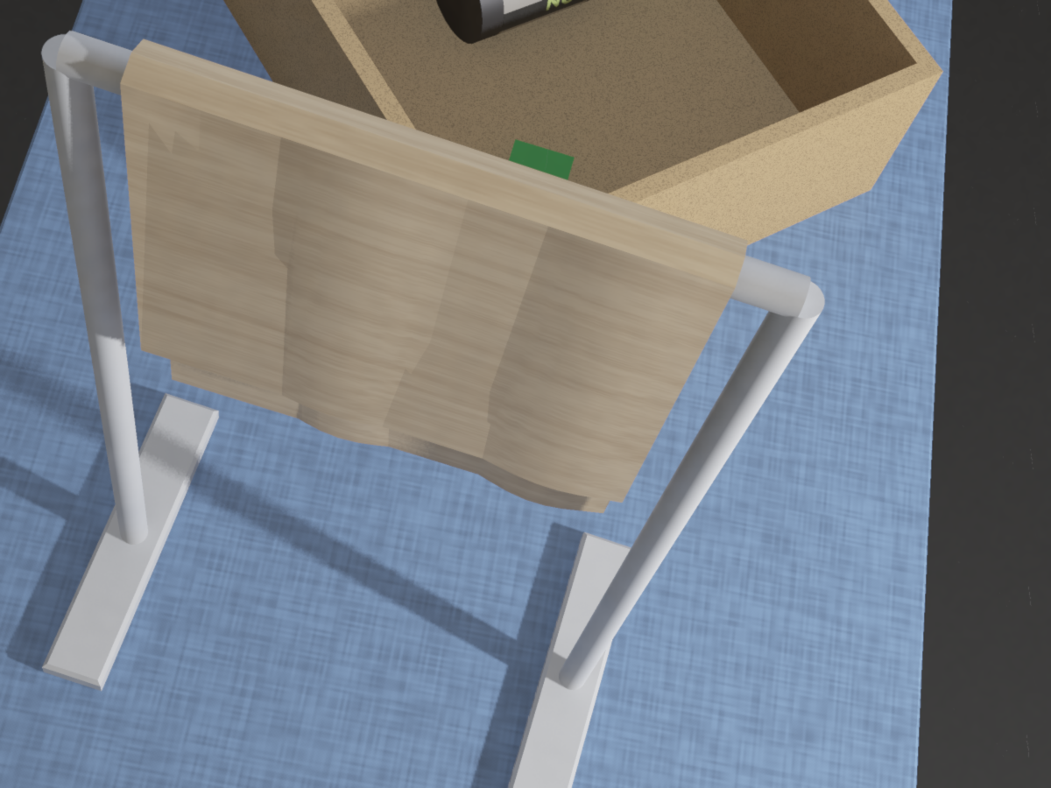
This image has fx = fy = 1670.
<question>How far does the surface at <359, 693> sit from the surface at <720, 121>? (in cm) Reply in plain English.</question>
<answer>The distance from the surface at <720, 121> to the surface at <359, 693> is 42.9 centimeters.</answer>
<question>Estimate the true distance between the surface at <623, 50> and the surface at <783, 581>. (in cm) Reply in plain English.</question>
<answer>In the real scene, the surface at <623, 50> and the surface at <783, 581> are separated by 35.9 centimeters, point to point.</answer>
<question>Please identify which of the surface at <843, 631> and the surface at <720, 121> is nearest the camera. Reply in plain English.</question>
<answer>Checking the surface at <843, 631> against the surface at <720, 121>, the one with less depth is the surface at <843, 631>.</answer>
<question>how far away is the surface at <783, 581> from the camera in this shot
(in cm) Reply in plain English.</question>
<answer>In camera coordinates, the surface at <783, 581> has a depth of 90.8 centimeters.</answer>
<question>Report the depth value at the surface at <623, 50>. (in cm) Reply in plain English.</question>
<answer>Relative to the camera, the surface at <623, 50> sits at a depth of 105.2 centimeters.</answer>
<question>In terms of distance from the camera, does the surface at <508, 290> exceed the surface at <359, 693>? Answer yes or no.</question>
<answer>No</answer>
